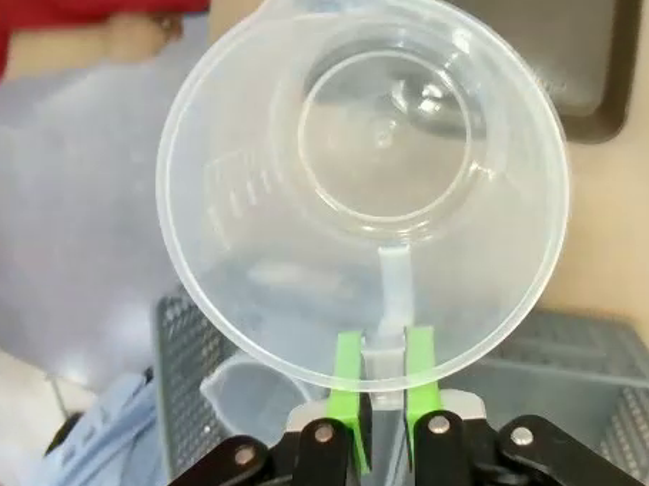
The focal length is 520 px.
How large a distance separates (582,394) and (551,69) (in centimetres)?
32.1

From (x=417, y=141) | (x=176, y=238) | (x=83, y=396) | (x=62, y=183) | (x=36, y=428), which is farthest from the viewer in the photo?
(x=36, y=428)

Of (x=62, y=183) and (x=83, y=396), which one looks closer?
(x=62, y=183)

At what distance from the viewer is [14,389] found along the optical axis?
7.234 feet

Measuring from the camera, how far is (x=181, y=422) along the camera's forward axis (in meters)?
0.488

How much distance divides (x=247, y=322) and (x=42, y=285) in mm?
2110

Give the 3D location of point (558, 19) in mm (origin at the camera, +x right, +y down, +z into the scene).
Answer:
(195, -187, 375)

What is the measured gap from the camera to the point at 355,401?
116 millimetres

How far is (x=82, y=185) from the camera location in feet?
5.541

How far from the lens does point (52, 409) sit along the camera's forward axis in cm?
214.3

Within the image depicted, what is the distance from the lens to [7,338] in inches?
82.42

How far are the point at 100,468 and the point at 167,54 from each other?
48.21 inches

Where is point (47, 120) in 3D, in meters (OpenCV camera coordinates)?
(-1.003, -0.434, 1.654)

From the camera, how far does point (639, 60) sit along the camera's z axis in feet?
1.212

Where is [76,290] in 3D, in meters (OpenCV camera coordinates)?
(-0.960, 0.187, 1.845)

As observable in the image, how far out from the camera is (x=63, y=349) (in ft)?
6.505

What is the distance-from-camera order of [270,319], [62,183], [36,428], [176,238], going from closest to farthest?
1. [176,238]
2. [270,319]
3. [62,183]
4. [36,428]

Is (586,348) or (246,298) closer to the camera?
(246,298)

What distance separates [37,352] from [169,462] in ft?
6.429

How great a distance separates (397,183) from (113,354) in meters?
1.953

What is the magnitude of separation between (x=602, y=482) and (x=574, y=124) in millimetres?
380

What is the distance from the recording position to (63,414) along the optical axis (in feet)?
6.973

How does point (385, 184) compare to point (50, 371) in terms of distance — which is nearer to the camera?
point (385, 184)
